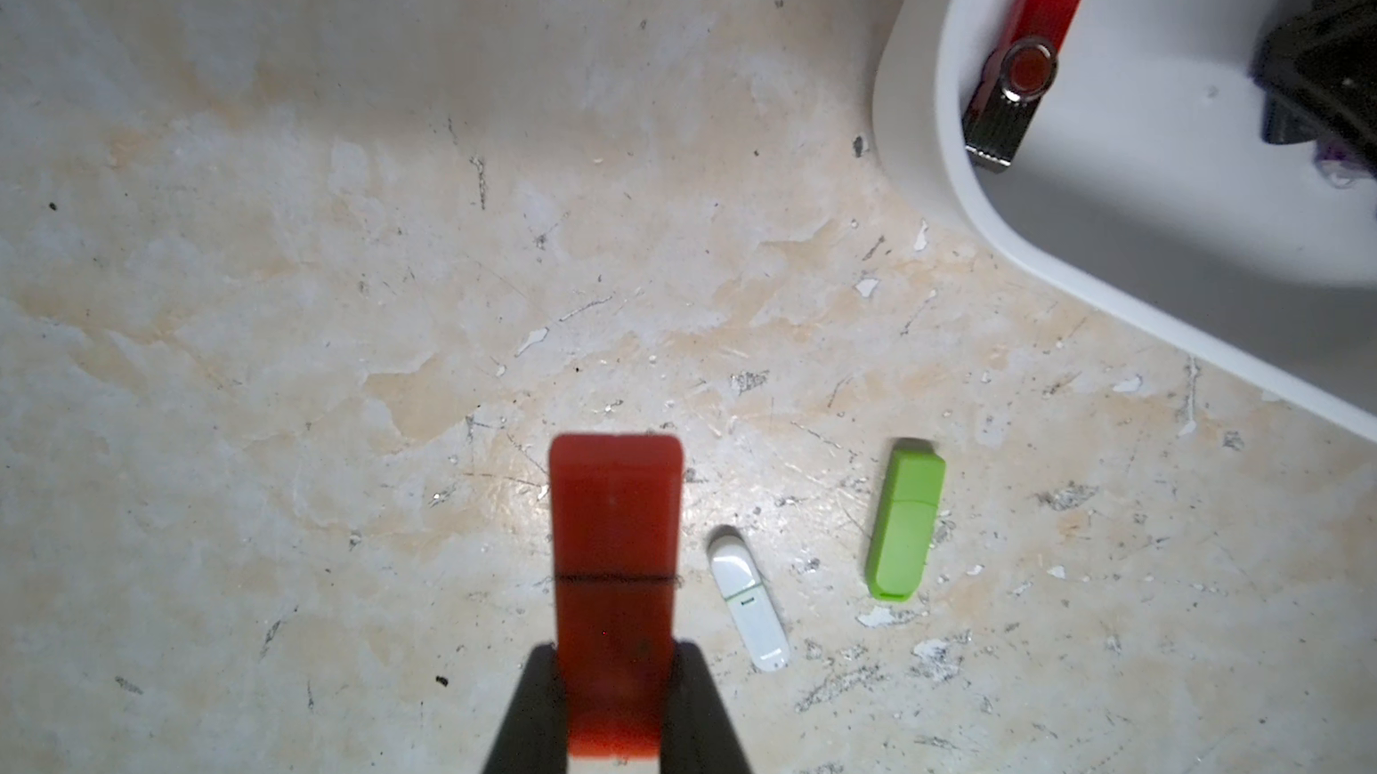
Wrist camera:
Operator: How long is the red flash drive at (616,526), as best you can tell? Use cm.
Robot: Best guess, 4.1 centimeters.
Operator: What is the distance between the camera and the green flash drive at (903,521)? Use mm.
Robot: 228 millimeters or so.
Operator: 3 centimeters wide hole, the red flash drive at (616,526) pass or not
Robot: Yes.
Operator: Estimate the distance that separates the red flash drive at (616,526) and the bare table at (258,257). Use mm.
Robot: I get 194 millimeters.
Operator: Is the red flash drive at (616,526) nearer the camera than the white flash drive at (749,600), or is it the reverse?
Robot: the red flash drive
